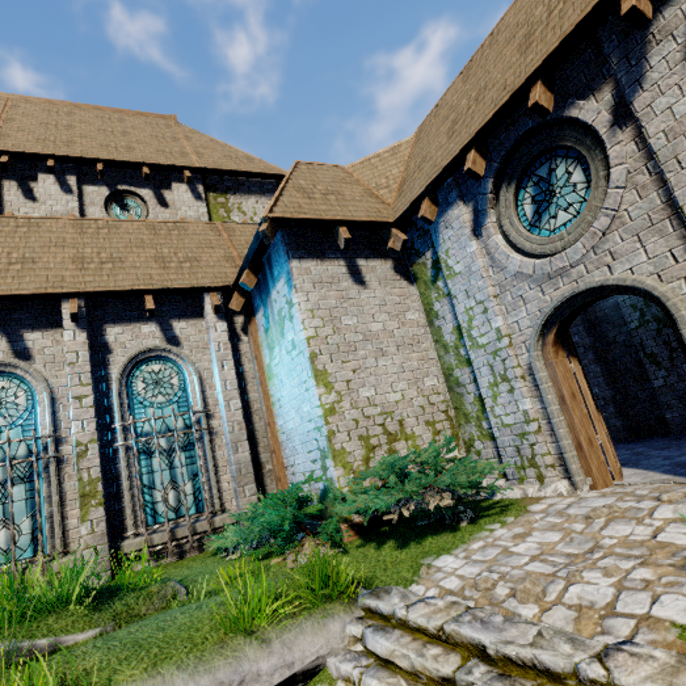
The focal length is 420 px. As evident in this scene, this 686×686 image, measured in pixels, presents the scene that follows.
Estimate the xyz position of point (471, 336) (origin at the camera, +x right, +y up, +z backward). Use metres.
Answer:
(2.43, 0.12, -8.10)

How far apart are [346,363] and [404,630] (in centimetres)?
470

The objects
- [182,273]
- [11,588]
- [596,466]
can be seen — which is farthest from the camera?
[182,273]

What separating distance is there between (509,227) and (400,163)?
479cm

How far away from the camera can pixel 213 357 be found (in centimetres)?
998

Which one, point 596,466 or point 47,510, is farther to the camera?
point 47,510

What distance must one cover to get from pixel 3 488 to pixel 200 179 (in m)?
11.4

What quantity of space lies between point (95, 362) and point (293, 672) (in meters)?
7.46

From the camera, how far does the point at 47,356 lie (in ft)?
28.5

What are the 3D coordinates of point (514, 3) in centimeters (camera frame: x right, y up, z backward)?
(337, 670, -864)

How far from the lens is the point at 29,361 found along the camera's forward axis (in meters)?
8.51

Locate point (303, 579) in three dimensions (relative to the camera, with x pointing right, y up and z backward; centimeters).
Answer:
(-49, -289, -504)

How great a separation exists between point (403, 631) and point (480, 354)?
16.1 ft

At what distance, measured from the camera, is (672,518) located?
183 inches

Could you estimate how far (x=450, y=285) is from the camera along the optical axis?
27.8 feet

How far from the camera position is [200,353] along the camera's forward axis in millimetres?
10109

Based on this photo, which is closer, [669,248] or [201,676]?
[201,676]

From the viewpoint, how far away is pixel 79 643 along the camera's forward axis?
4.75m

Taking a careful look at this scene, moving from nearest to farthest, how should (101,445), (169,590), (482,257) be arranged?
(169,590), (482,257), (101,445)

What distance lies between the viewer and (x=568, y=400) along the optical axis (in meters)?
6.73

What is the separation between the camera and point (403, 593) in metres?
5.01

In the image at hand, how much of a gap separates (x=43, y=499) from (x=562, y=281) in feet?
33.2
